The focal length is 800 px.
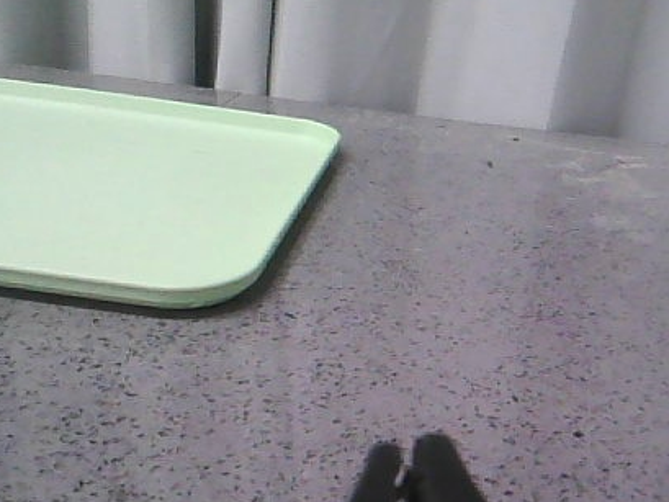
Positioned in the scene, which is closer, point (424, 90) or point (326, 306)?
point (326, 306)

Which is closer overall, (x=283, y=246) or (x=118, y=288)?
(x=118, y=288)

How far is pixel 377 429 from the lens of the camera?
262 mm

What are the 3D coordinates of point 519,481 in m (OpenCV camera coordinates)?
(0.057, 0.071, 0.241)

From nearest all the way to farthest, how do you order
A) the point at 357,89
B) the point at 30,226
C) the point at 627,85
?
the point at 30,226 → the point at 627,85 → the point at 357,89

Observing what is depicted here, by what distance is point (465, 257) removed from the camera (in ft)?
1.296

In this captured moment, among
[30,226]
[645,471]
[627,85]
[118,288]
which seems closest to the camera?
[645,471]

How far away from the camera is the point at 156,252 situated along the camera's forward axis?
372 mm

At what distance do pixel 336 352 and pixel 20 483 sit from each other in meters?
0.117

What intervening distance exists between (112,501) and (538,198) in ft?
1.088

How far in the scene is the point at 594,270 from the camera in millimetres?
391

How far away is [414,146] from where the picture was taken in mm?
563

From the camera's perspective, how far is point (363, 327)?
0.323 meters

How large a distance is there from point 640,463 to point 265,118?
372 millimetres

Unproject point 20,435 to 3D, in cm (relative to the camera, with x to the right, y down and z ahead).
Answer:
(-9.4, 5.6, 25.1)

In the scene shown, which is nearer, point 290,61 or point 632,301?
point 632,301

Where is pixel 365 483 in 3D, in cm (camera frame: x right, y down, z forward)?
(0.4, 2.9, 9.8)

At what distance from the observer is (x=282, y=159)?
509 mm

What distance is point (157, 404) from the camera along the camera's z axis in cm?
26.9

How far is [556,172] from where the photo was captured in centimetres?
53.3

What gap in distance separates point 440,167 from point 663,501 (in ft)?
1.045

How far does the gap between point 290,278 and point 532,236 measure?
144mm

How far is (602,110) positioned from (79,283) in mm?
457
